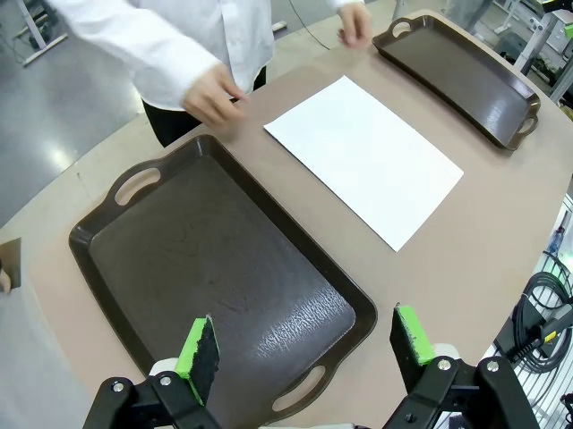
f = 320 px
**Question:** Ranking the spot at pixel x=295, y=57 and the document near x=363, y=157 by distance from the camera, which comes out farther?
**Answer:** the spot at pixel x=295, y=57

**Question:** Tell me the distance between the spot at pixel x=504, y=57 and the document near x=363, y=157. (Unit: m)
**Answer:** 1.982 m

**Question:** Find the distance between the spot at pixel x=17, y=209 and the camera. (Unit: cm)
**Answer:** 135.7 cm

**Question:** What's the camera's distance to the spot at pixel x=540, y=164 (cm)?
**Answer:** 55.0 cm

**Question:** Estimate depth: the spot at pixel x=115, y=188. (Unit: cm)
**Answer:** 45.0 cm

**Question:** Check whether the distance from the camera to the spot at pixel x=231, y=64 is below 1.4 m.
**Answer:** yes

